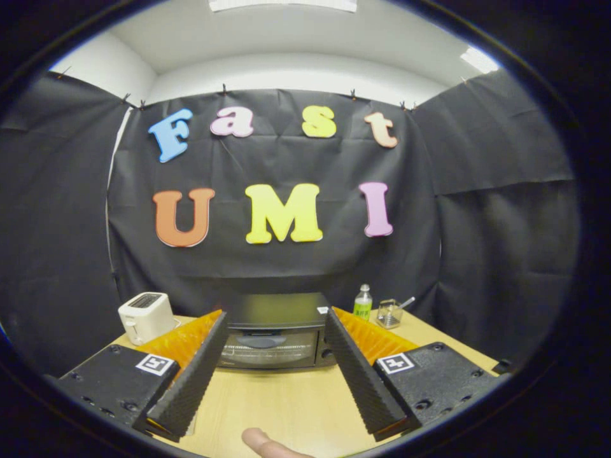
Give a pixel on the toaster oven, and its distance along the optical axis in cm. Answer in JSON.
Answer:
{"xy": [273, 331], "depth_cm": 38.3}

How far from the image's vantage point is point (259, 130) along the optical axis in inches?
36.51

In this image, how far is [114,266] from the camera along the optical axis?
0.669m

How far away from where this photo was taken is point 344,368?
3.51 inches

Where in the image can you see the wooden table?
(279, 401)

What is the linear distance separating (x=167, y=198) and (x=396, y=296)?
128.8 cm

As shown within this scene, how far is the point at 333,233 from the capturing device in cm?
94.3

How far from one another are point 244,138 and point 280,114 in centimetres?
27.2

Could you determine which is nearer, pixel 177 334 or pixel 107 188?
pixel 177 334

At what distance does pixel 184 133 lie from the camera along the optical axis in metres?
0.840

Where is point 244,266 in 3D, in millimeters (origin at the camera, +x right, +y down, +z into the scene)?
(-262, 187, 853)

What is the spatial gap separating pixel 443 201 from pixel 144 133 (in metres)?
1.776

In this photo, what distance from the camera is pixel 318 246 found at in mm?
926

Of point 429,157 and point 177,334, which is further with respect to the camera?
point 429,157

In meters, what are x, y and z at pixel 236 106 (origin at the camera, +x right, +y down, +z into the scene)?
(-0.361, -0.806, 0.912)

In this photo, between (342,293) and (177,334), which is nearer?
(177,334)

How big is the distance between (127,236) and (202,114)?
859 millimetres

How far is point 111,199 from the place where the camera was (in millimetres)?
671

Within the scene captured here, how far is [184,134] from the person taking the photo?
84.0cm
